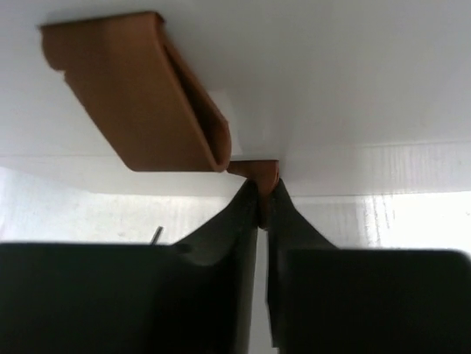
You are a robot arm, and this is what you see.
<question>Looking from the bottom of the picture upward, is the small brown drawer knob at <256, 170> seen later than the larger brown knob at <139, 91>?
a: no
b: yes</question>
<answer>a</answer>
<question>Someone behind the camera has a finger on the small brown drawer knob at <256, 170>. Should I tell them to slide it left or right to reach the larger brown knob at <139, 91>?
a: right
b: left</question>
<answer>b</answer>
<question>If image x increased to the left instead, would the x of the small brown drawer knob at <256, 170> minus the x of the larger brown knob at <139, 91> be negative or positive?
a: positive
b: negative</question>
<answer>b</answer>
<question>If the larger brown knob at <139, 91> gets picked up only if it is not farther from the camera than the small brown drawer knob at <256, 170>, does the larger brown knob at <139, 91> get picked up?
a: no
b: yes</question>
<answer>b</answer>
<question>With only the camera's flash as light, would the larger brown knob at <139, 91> receive more flash light than the small brown drawer knob at <256, 170>?
a: no
b: yes</question>
<answer>b</answer>
